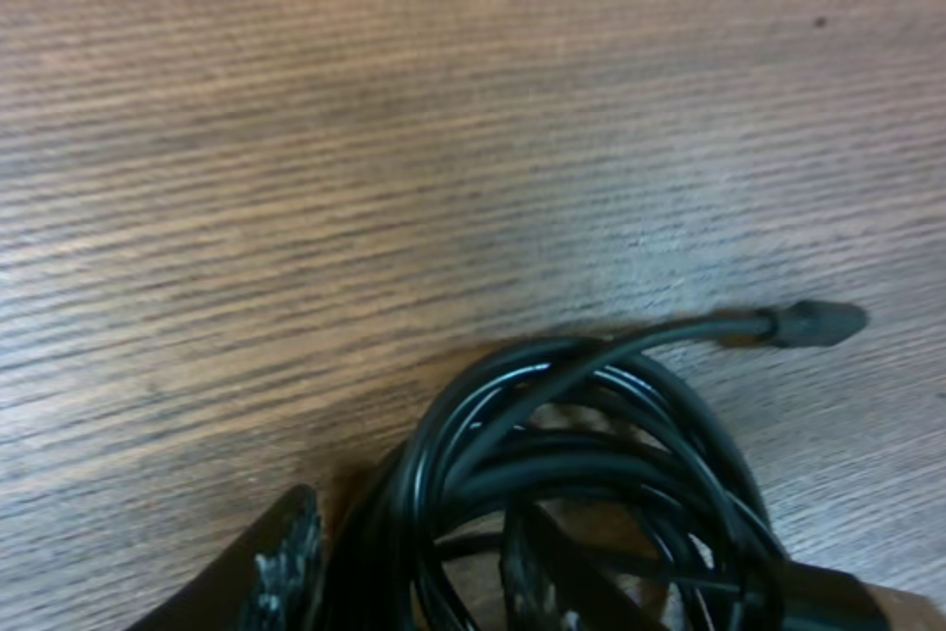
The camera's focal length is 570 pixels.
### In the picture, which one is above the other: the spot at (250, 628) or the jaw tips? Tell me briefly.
The jaw tips appear above the spot at (250, 628) in the picture.

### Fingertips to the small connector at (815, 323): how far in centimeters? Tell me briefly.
11.0 cm in a straight line.

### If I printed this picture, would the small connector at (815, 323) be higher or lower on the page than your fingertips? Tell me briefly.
The small connector at (815, 323) is higher in the picture.

